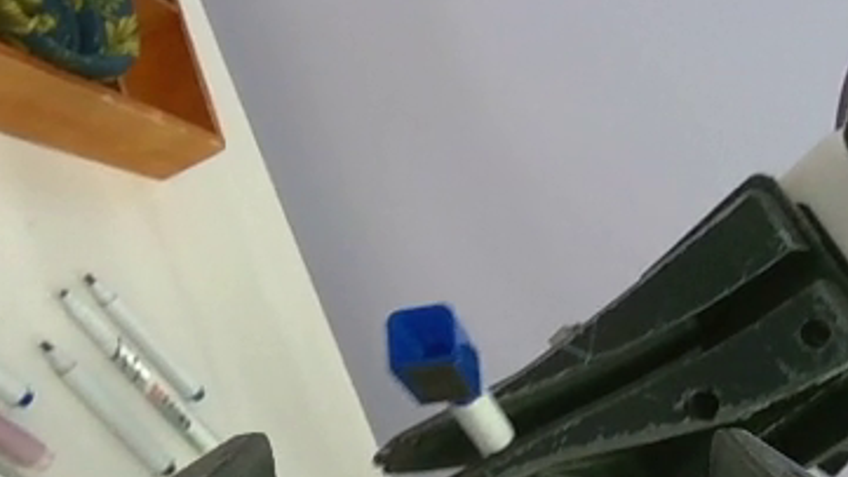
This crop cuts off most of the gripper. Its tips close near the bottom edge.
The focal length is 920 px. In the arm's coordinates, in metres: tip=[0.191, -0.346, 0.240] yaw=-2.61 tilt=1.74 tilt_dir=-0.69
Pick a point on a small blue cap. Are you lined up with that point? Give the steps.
Small blue cap: at (433, 360)
Where the gripper would land if lowered straight down: left of the image
Offset right in the image ≈ -0.011 m, after correcting for the viewing angle (in raw pixels, the point is right of the landing spot)
Offset up in the image ≈ 0.019 m
Image right, in the arm's axes = (cos(yaw), sin(yaw)) = (cos(-2.61), sin(-2.61)) = (-0.862, -0.507)
Image up, in the arm's axes = (-sin(yaw), cos(yaw)) = (0.507, -0.862)
Move = offset right × image right + offset up × image up = -0.011 × (-0.862, -0.507) + 0.019 × (0.507, -0.862) = (0.019, -0.011) m
Goal = tip + move = (0.191, -0.346) + (0.019, -0.011) = (0.210, -0.357) m
Length of the move = √(0.019² + (-0.011)²) = 0.022 m
Lined up (within 0.02 m)? 0.022 ≥ 0.02, so no
